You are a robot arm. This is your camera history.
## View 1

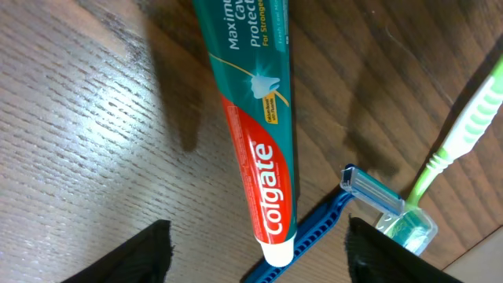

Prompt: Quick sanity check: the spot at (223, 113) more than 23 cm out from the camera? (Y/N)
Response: N

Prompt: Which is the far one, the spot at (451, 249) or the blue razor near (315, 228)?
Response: spot at (451, 249)

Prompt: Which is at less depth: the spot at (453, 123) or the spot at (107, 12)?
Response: spot at (107, 12)

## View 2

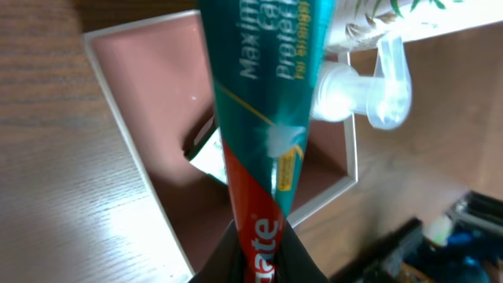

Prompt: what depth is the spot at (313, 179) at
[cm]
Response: 29.4

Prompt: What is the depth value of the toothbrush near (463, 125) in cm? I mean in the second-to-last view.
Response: 11.7

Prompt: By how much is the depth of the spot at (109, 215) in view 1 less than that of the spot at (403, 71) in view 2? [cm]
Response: 2.5

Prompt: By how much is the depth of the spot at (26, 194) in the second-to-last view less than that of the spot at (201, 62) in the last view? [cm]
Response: 13.7

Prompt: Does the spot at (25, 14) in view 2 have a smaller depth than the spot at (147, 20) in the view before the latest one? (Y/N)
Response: N

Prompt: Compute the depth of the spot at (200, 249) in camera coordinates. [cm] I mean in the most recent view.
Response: 22.5

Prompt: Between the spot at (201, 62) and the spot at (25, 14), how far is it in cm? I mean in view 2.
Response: 13.0

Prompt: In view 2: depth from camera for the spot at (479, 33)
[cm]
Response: 54.3

